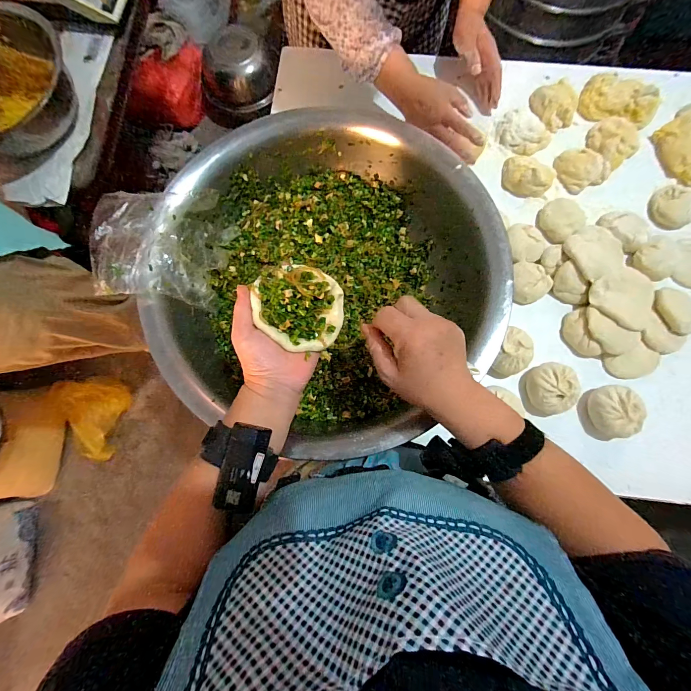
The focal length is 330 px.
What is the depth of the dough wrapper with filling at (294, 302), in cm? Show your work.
Opposite edges: (251, 308), (344, 308)
True size: about 9.9 cm
Size in the image = 344 - 251 = 93 px
Distance from the camera = focal length * true size / size in the image = 330 * 9.9 / 93 = 35.1 cm
